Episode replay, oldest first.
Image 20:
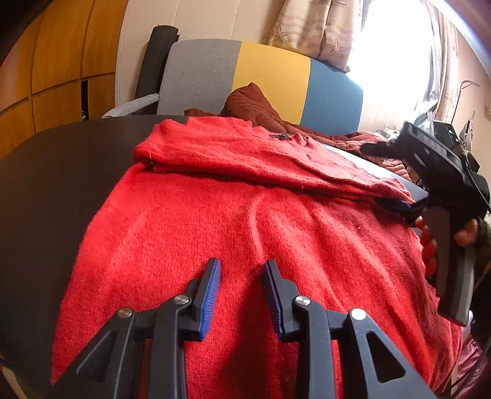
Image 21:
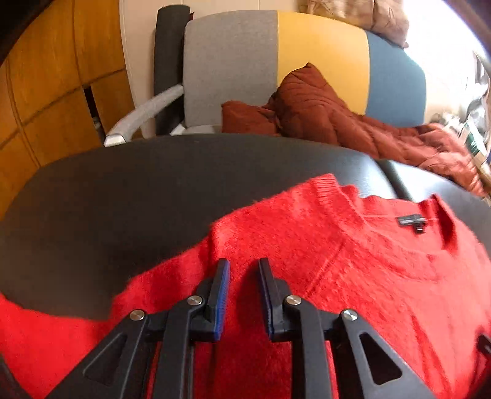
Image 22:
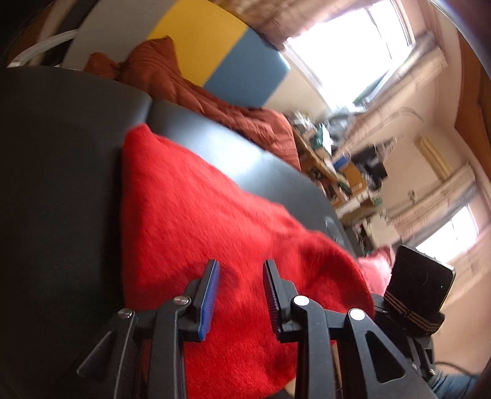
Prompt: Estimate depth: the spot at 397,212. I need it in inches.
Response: 88.2 inches.

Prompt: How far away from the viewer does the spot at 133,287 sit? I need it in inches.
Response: 4.2 inches.

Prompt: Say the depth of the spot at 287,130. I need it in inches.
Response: 32.7 inches.

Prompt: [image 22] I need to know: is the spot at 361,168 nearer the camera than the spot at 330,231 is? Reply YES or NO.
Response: NO.

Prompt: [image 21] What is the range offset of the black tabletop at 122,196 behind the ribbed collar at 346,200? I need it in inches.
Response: 1.4 inches.

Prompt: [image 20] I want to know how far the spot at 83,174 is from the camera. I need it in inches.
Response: 7.3 inches.

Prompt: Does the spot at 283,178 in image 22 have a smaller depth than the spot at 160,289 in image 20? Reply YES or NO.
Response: NO.

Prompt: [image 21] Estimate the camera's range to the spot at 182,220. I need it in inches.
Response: 6.4 inches.

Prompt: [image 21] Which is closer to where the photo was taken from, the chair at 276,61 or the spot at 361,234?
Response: The spot at 361,234.

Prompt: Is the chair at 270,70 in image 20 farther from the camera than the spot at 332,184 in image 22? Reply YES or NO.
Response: NO.

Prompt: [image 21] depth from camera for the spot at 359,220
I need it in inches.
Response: 5.3 inches.

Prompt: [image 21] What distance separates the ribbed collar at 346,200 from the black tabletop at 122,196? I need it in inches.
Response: 9.2 inches.

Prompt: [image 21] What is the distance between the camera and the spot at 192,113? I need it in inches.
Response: 27.7 inches.

